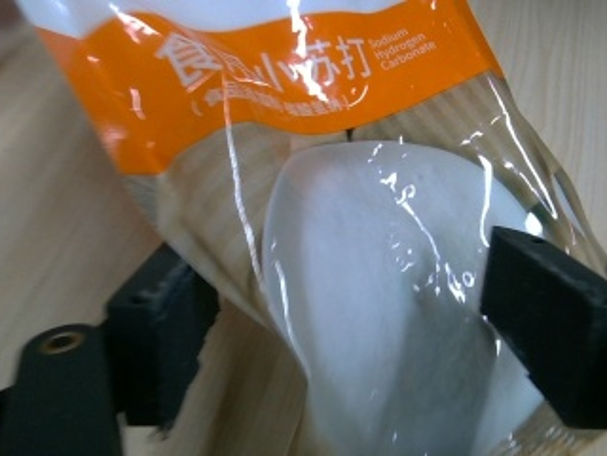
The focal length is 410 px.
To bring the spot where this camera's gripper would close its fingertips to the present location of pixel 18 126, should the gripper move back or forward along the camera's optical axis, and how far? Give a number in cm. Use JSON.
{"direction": "forward", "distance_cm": 1.8}

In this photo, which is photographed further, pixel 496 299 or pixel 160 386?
pixel 496 299

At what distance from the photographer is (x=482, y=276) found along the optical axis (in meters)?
0.094

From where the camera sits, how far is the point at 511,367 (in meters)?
0.091

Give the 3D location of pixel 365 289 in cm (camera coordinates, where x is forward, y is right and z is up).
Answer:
(8.7, 1.3, -1.3)

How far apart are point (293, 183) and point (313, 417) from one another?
0.047 meters

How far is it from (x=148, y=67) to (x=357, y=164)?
0.155 feet

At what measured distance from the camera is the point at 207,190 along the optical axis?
7.6 cm

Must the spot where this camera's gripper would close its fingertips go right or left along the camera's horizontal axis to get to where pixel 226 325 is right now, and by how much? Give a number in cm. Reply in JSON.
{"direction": "left", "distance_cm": 3.5}

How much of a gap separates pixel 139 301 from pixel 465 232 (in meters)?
0.072

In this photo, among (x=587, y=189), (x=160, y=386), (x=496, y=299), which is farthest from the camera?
(x=587, y=189)

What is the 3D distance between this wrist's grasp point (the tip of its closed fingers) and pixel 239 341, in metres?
0.039

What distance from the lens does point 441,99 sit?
0.109 metres

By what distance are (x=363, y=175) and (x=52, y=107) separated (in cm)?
10.8

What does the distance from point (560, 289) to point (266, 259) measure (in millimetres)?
53

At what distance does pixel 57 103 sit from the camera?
0.136 metres

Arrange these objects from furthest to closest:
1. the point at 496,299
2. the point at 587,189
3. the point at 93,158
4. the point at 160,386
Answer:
the point at 587,189 → the point at 93,158 → the point at 496,299 → the point at 160,386

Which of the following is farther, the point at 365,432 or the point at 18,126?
the point at 18,126

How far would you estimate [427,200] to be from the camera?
96 millimetres

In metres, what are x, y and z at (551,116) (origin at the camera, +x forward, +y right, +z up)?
(0.178, 0.109, 0.049)

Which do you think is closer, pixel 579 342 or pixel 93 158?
pixel 579 342

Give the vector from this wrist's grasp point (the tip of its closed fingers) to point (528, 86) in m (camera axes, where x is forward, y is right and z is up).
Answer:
(0.072, 0.089, 0.071)

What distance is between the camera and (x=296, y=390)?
0.364 ft

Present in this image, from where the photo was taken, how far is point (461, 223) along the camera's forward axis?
0.096 m

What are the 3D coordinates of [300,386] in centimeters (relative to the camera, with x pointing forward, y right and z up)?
(11.1, -0.1, -4.3)

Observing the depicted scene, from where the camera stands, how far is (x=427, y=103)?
0.107 m

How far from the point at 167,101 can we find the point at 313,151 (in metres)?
0.033
